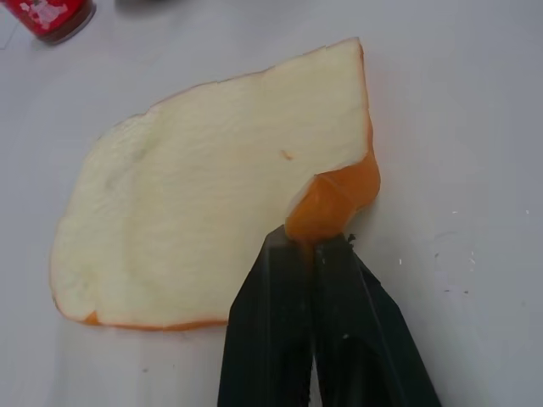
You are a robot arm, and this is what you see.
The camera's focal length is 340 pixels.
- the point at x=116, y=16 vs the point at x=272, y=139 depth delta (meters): 0.143
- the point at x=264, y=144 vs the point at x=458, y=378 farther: point at x=264, y=144
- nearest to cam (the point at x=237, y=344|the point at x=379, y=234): point at x=237, y=344
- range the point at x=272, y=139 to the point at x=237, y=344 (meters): 0.081
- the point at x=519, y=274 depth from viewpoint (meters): 0.089
